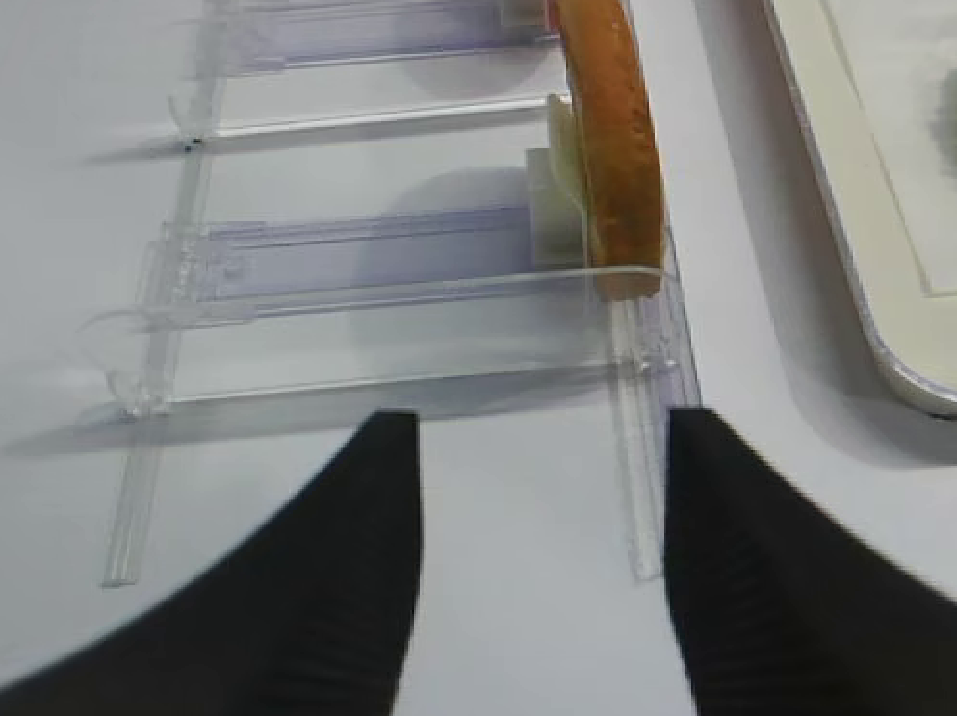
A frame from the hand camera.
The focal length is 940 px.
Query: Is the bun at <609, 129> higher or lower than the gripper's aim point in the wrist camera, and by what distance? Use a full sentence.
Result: Seen from the wrist camera, the bun at <609, 129> sits off the gripper axis vertically, at 5 millimetres up.
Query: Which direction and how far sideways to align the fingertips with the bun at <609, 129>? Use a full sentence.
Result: The arm's lateral step to align the jaws with the bun at <609, 129> is 22 millimetres right.
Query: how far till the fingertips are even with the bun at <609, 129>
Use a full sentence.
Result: For the fingertips to be even with the bun at <609, 129>, the arm must advance 167 millimetres.
